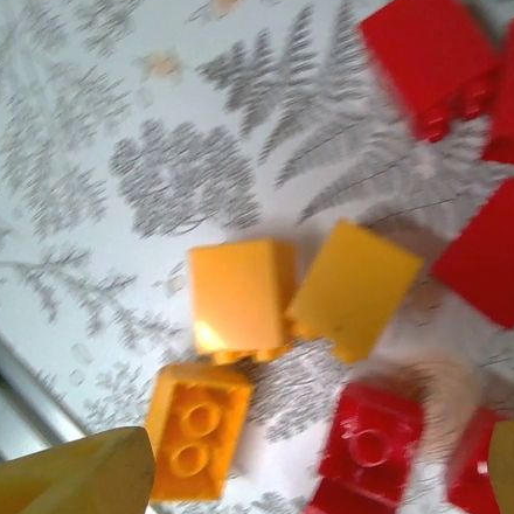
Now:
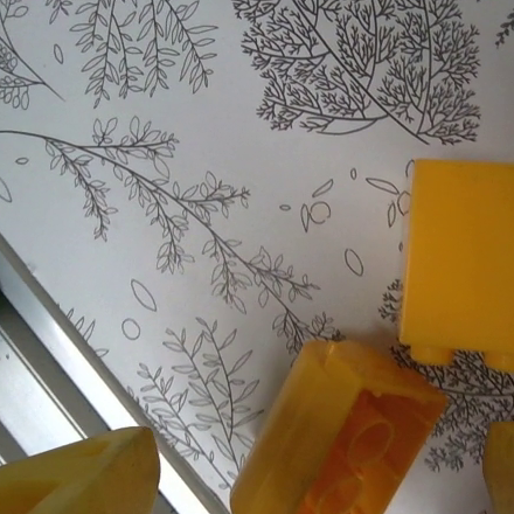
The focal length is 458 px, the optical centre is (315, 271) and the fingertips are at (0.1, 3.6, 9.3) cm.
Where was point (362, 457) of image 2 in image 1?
[198, 429]
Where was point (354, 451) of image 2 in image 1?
[189, 424]
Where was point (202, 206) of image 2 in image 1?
[110, 290]
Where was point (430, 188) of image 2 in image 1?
[197, 265]
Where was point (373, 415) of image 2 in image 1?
[196, 400]
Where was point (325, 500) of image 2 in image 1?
[178, 459]
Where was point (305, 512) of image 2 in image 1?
[165, 468]
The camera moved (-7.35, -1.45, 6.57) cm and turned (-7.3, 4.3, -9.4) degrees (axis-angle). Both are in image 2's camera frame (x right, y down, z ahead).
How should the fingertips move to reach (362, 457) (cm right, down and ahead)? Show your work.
In image 1: (198, 429)
Lens distortion: small
Without the rotation = (198, 429) rotated by (7.3, -4.3, 9.4) degrees = (146, 346)
Disparity in x = 146 − 362 = -216 px
Pixels from centre = 146 − 315 = -169 px
Depth = (focal length × move right − pixels from centre × move ahead) ÷ disparity = (458 × (-7.35) − (-169) × 6.57) ÷ (-216) = (-3366.3 − (-1110.33)) ÷ (-216) = -2255.97 ÷ (-216) = 10.4 cm
Right of the camera = (x − centre x) × depth ÷ focal length = (362 − 315) × 10.4 ÷ 458 = 1.1 cm
Down from the camera = (y − centre y) × depth ÷ focal length = (457 − 271) × 10.4 ÷ 458 = 4.2 cm
Offset = (right, down, depth) − fingertips = (1.1, 4.2, 10.4) − (0.1, 3.6, 9.3) = (1.0, 0.6, 1.1) cm
Is that point where the fingertips would close? maybe
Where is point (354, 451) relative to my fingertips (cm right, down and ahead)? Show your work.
In image 1: (189, 424)
Lens distortion: small
Without the rotation = (189, 424) rotated by (7.3, -4.3, 9.4) degrees = (137, 340)
Disparity in x = 137 − 354 = -217 px
Pixels from centre = 137 − 315 = -178 px
Depth = (focal length × move right − pixels from centre × move ahead) ÷ disparity = (458 × (-7.35) − (-178) × 6.57) ÷ (-217) = (-3366.3 − (-1169.46)) ÷ (-217) = -2196.84 ÷ (-217) = 10.1 cm
Right of the camera = (x − centre x) × depth ÷ focal length = (354 − 315) × 10.1 ÷ 458 = 0.9 cm
Down from the camera = (y − centre y) × depth ÷ focal length = (451 − 271) × 10.1 ÷ 458 = 4.0 cm
Offset = (right, down, depth) − fingertips = (0.9, 4.0, 10.1) − (0.1, 3.6, 9.3) = (0.8, 0.4, 0.8) cm
Is that point where the fingertips would close? maybe
